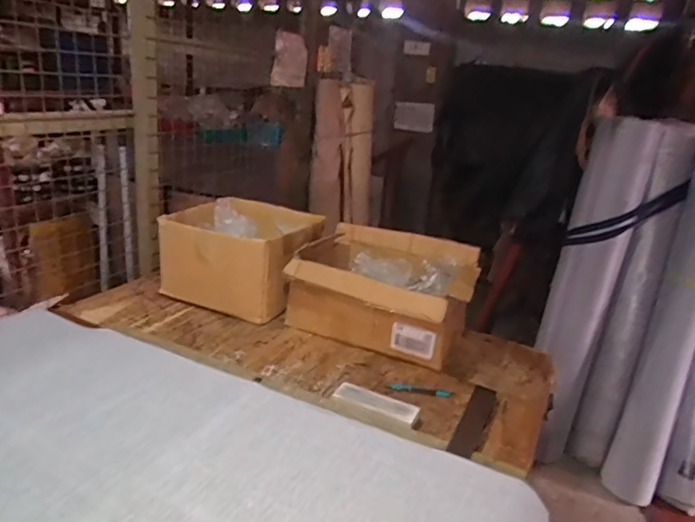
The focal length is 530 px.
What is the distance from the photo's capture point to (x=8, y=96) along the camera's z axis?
1396mm

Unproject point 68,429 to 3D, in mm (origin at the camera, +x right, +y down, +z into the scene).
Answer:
(-493, 297, 936)

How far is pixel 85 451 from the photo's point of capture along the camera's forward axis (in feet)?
2.922

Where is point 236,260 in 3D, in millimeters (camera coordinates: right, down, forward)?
(-297, -1, 1408)

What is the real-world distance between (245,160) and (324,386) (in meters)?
1.215

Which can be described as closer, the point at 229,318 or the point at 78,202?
the point at 229,318

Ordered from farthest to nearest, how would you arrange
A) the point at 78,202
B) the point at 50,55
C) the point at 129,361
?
the point at 78,202
the point at 50,55
the point at 129,361

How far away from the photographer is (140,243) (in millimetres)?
1781

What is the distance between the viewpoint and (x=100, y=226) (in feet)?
5.778

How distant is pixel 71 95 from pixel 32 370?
2.578 feet

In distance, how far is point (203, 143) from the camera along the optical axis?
1.942 m

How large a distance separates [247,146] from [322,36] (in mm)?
821

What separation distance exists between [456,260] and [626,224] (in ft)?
2.583

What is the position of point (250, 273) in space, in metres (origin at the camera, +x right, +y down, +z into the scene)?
(-0.261, 0.034, 1.415)

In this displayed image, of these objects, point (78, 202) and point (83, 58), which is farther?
point (78, 202)

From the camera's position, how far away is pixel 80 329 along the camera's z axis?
1279 millimetres

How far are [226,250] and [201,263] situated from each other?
0.262ft

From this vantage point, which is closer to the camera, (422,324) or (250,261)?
(422,324)

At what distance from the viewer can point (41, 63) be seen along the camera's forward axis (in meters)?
1.395

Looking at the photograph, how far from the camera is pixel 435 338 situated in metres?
1.247

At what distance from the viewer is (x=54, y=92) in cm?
143.6

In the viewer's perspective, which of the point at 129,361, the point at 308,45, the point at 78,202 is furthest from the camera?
the point at 308,45

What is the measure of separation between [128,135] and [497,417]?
133.0 centimetres
